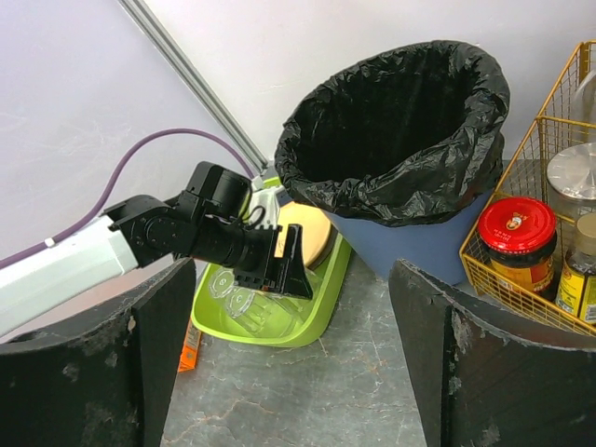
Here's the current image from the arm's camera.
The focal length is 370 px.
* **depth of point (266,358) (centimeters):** 61.7
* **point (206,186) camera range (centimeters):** 42.4
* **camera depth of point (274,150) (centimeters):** 98.6
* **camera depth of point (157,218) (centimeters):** 38.1
